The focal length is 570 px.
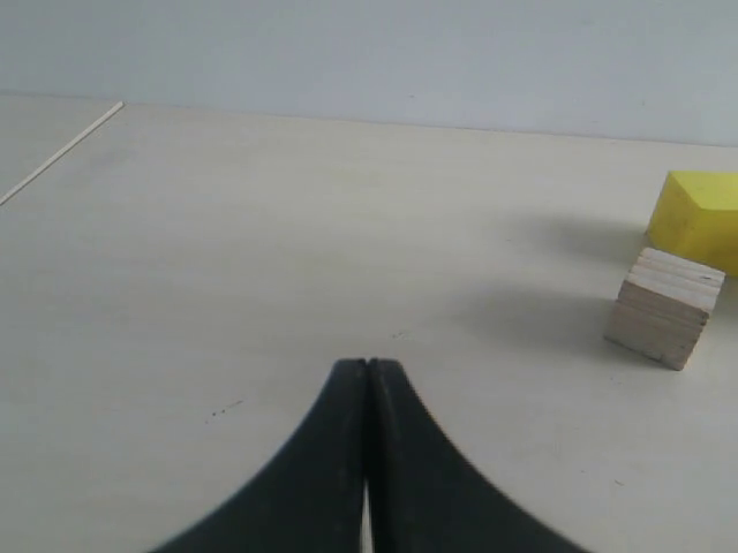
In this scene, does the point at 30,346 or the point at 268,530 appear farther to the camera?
the point at 30,346

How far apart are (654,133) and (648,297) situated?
0.372 metres

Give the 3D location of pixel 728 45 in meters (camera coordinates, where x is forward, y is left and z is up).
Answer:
(0.585, -0.369, 0.210)

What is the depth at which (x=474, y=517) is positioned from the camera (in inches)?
2.56

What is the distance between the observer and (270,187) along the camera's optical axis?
1.763 feet

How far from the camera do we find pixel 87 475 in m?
0.292

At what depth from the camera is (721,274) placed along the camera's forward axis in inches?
14.19

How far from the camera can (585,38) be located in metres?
0.595

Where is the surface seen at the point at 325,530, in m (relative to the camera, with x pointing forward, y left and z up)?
(0.061, 0.004, -0.030)

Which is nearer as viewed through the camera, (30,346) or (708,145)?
(30,346)

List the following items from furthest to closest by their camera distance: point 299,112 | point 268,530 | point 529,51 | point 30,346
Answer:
point 299,112 → point 529,51 → point 30,346 → point 268,530

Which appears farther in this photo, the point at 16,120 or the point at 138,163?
the point at 16,120

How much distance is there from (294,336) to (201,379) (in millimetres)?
64

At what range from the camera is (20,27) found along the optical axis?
2.120 ft

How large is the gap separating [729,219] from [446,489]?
0.424 meters

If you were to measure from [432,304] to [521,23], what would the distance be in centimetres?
35.0

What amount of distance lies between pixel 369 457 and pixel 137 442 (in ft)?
0.824

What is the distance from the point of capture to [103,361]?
35.5 centimetres

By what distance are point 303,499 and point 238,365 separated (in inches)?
11.72

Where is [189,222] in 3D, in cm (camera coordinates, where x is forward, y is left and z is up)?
(48.4, 15.1, 2.4)

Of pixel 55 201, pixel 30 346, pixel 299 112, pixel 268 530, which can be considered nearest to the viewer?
pixel 268 530

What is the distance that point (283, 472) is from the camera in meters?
0.075

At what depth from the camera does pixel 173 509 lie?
27.9 centimetres
